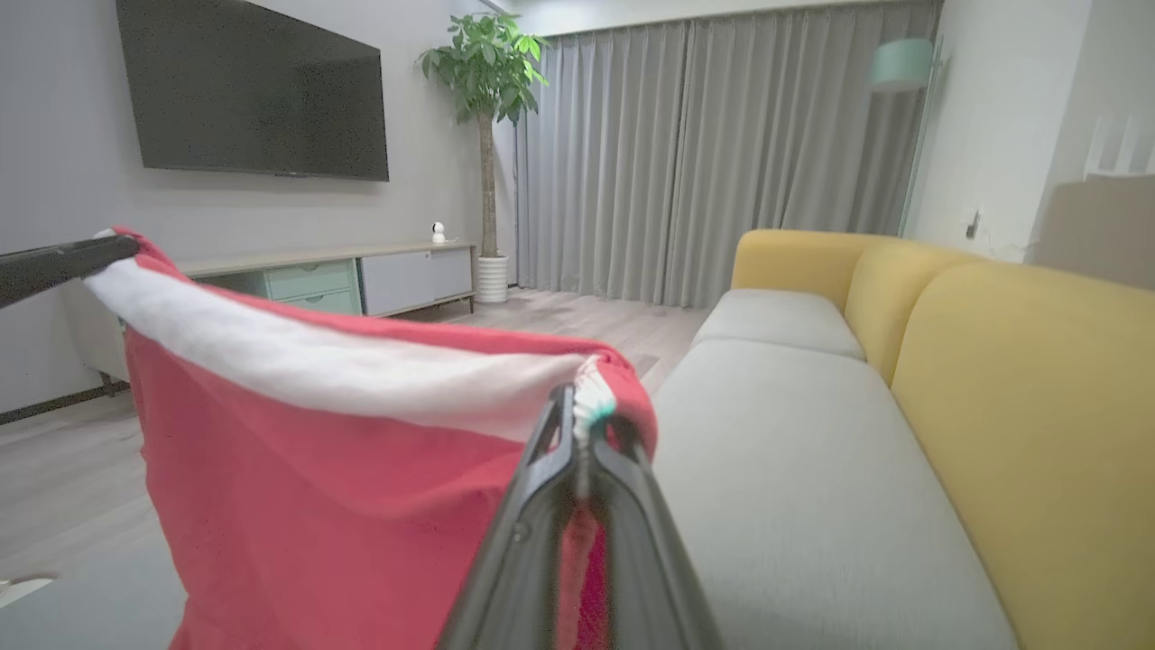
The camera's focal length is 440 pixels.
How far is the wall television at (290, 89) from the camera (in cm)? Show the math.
Physical size ≈ 120.0 cm
Edges: (128, 81), (382, 94)
Size in pixels = sqrt((382 - 128)^2 + (94 - 81)^2) = 254 px
Depth = focal length * physical size / size in pixels = 440 * 120.0 / 254 = 207.9 cm
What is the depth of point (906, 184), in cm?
285.1
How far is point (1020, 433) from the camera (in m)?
0.592
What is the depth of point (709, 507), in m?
0.625
